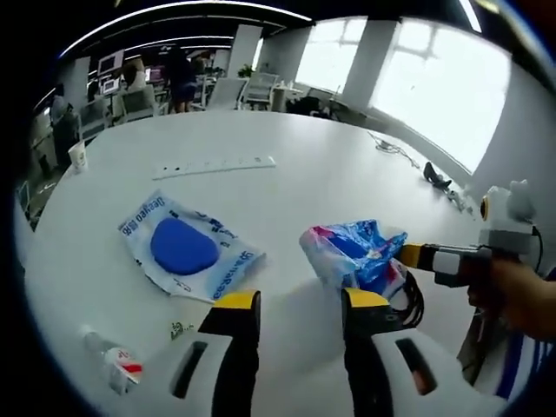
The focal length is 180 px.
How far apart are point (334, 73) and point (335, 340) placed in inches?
145.46

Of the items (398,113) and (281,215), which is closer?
(281,215)

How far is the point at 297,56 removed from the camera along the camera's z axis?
3167 millimetres

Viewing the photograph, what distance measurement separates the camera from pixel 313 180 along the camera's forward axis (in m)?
0.429

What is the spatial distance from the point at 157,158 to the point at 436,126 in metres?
2.485

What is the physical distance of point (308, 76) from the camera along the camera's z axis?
10.166ft

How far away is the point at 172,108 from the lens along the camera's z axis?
168.9 cm

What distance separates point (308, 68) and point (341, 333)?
4.338 m

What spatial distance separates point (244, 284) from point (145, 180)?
31.2 centimetres

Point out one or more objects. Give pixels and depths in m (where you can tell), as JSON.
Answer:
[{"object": "white power strip", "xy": [215, 165], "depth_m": 0.380}, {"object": "red-labelled clear bottle", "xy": [111, 358]}, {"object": "white counter", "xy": [347, 174], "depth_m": 0.505}]

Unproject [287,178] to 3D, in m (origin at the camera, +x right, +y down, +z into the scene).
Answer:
(-0.018, -0.079, 0.406)

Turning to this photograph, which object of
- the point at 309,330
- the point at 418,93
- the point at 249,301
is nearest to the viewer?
the point at 249,301

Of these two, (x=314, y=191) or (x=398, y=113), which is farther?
(x=398, y=113)

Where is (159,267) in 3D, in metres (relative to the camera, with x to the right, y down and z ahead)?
(-0.170, 0.067, 0.176)

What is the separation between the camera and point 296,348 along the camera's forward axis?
0.163m

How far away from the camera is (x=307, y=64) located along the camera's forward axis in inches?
119.50

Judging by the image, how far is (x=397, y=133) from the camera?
1.952 meters

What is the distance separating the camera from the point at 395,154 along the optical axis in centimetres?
91.6
